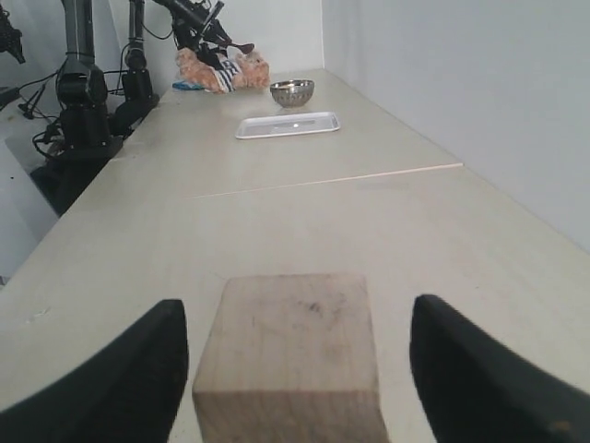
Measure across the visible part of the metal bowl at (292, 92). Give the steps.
Physical size ≈ 12.6 cm
Opposite edges: (271, 93), (312, 93)
Apparent size = 312 - 271 = 41 px
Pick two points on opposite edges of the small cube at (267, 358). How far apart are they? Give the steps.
Physical size ≈ 4.3 cm
Opposite edges: (201, 358), (375, 358)
Apparent size = 375 - 201 = 174 px
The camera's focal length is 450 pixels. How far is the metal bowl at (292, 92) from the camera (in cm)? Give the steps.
Distance from the camera = focal length * physical size / apparent size = 450 * 12.6 / 41 = 138.3 cm
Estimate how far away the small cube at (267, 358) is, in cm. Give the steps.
Distance from the camera = focal length * physical size / apparent size = 450 * 4.3 / 174 = 11.1 cm
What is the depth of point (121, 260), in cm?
61.8
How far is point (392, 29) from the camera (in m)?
1.09
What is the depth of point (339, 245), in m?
0.60
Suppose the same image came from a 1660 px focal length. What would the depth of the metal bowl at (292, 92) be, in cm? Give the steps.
Distance from the camera = focal length * physical size / apparent size = 1660 * 12.6 / 41 = 510.1 cm
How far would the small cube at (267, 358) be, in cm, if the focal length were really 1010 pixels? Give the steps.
Distance from the camera = focal length * physical size / apparent size = 1010 * 4.3 / 174 = 25.0 cm
